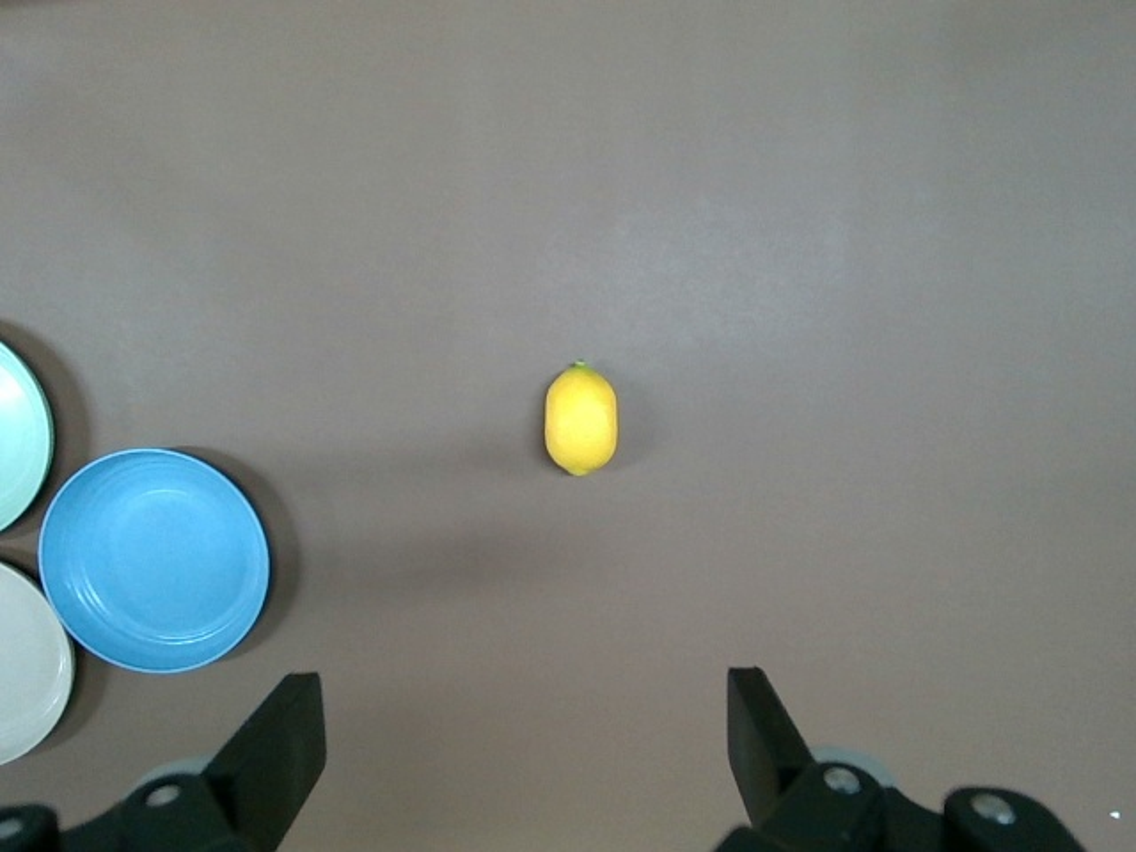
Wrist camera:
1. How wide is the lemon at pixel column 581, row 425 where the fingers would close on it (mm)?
56
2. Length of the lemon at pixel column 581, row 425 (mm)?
92
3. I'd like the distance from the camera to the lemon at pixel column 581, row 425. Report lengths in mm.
536
